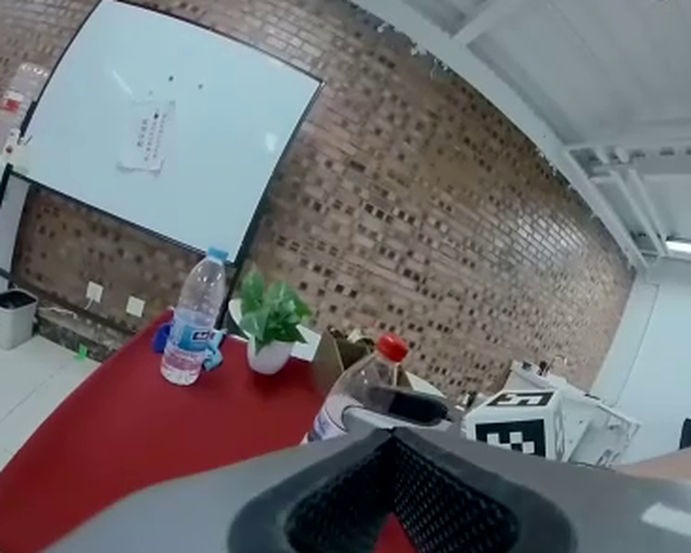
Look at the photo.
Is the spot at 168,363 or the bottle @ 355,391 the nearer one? the bottle @ 355,391
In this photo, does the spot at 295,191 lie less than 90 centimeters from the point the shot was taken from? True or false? false
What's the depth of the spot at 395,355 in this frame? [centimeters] approx. 28.2 centimeters
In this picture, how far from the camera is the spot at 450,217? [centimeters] approx. 179.6 centimeters
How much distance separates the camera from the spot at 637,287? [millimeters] approx. 2505 millimeters
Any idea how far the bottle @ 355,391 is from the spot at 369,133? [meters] approx. 1.630 meters
